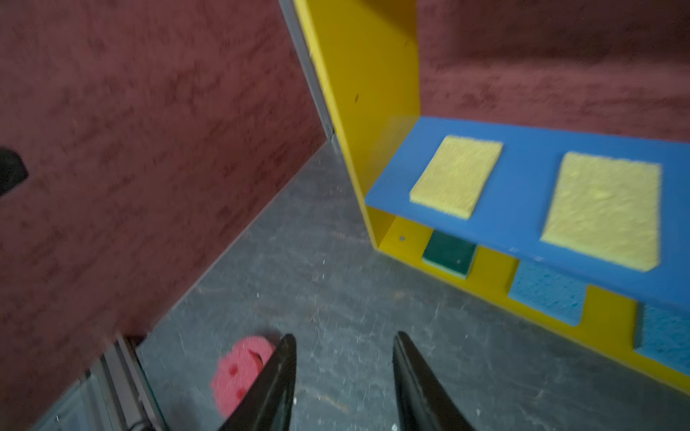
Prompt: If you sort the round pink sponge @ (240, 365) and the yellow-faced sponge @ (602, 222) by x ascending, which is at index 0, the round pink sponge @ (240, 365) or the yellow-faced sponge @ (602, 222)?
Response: the round pink sponge

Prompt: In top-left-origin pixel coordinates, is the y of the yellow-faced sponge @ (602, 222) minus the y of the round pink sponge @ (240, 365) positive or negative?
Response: negative

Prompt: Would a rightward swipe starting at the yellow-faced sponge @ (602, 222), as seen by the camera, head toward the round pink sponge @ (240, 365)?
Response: no

